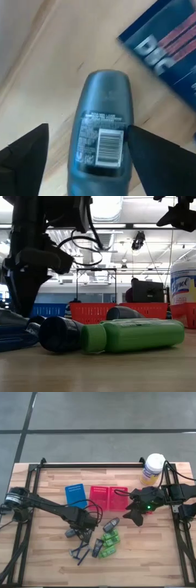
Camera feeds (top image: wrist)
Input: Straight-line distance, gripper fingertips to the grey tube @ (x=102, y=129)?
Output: approximately 9 mm
